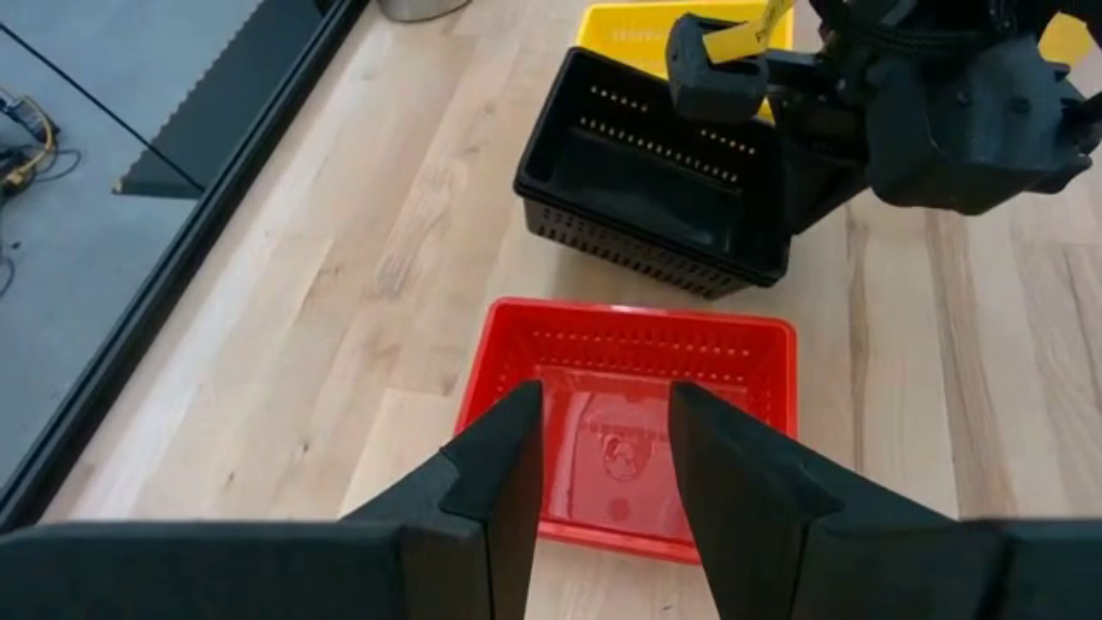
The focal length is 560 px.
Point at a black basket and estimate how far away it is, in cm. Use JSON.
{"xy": [648, 186], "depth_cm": 36.9}
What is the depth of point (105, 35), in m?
2.541
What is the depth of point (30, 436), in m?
1.451
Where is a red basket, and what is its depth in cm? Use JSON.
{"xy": [606, 353], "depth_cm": 31.1}
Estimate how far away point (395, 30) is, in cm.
59.0
